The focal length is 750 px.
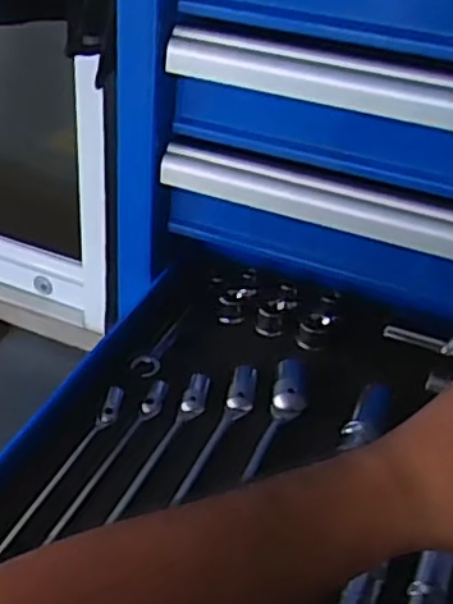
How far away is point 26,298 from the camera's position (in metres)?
1.393

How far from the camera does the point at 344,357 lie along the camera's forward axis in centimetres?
52.0

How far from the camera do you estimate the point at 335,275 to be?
0.564 m

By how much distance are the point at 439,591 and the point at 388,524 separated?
114 millimetres

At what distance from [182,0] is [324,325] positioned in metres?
0.235

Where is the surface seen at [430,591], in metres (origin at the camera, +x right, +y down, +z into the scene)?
(0.104, 0.148, 0.384)

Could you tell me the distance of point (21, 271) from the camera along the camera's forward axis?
139.5 centimetres

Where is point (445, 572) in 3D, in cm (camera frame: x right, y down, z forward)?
(11.4, 14.1, 39.3)

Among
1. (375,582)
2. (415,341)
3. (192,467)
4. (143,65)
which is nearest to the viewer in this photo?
(375,582)

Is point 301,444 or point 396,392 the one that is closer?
point 301,444

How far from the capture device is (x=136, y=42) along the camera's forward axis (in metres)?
0.483

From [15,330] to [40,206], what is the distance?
2.035ft

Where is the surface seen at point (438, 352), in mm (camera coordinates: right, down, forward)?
(148, 36, 539)

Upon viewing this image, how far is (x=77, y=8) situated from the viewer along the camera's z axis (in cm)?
60.5

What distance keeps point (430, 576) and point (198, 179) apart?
0.302 meters

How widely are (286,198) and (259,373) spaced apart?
0.425ft

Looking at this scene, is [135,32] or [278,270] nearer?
[135,32]

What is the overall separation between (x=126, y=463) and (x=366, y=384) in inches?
6.72

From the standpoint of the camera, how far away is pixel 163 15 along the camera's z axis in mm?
471

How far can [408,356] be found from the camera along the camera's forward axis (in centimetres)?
53.5

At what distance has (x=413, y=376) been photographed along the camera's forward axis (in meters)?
0.514

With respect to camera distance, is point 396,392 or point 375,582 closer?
point 375,582

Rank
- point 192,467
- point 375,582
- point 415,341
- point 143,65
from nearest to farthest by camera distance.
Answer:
point 375,582
point 192,467
point 143,65
point 415,341
